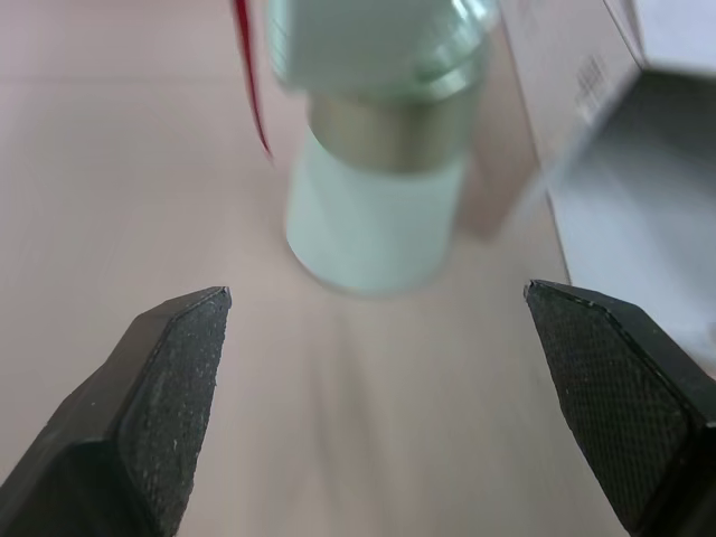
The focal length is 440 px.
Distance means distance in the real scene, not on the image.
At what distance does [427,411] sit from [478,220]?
10.6 cm

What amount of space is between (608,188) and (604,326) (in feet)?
0.73

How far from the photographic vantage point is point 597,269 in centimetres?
22.4

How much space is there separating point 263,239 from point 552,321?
0.15 m

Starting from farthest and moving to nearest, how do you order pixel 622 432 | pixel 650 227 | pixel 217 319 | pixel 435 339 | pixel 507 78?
1. pixel 507 78
2. pixel 650 227
3. pixel 435 339
4. pixel 217 319
5. pixel 622 432

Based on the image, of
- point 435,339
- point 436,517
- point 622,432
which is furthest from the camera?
point 435,339

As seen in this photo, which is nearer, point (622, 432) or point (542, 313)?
point (622, 432)

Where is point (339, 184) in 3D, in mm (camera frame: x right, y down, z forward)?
(-7, -32, 165)

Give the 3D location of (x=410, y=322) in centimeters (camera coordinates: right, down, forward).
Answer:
(2.2, 2.4, 19.3)

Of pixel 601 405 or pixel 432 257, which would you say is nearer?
pixel 601 405

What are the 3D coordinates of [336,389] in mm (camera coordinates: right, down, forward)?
(-9, 47, 172)

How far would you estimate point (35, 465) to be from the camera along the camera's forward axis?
52 mm

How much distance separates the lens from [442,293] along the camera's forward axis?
0.20 m

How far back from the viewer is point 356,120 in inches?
5.67

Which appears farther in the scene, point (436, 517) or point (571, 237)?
point (571, 237)

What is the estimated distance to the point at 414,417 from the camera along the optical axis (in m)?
0.17

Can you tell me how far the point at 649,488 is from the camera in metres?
0.06

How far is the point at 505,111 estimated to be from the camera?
290 millimetres

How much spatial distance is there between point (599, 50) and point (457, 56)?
0.395 ft

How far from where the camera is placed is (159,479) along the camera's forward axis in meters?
0.06

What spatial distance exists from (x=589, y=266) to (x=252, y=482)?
0.612 feet

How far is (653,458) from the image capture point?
0.06m
